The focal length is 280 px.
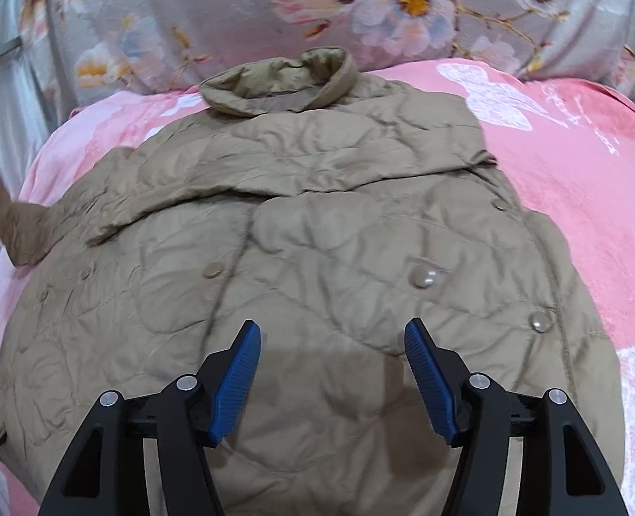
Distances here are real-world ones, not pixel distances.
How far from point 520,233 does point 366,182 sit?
4.88 inches

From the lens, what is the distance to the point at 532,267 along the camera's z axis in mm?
134

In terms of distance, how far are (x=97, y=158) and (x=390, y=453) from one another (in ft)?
2.012

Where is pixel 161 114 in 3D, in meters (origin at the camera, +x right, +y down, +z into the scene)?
(-0.330, -0.296, 0.479)

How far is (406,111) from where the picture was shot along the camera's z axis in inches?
10.50

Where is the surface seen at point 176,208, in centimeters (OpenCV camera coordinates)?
(-12.1, -4.2, 22.2)

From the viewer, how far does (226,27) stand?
1.328ft

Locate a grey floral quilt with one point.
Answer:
[377,5]

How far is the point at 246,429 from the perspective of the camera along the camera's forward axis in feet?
0.385

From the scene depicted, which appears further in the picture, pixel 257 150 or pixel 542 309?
pixel 257 150

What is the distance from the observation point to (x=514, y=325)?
0.119 metres

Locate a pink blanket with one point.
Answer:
(608,222)

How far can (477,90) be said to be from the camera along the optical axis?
38.5cm

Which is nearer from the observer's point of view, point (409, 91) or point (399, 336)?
point (399, 336)

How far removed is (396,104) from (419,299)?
0.797 ft

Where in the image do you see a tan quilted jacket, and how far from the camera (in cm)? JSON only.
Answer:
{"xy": [312, 240], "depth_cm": 18.7}

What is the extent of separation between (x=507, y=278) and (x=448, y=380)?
0.306ft

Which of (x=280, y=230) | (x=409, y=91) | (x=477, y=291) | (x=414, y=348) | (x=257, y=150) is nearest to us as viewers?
(x=414, y=348)

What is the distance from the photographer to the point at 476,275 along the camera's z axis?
14.1cm

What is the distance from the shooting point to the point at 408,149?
22.8 centimetres
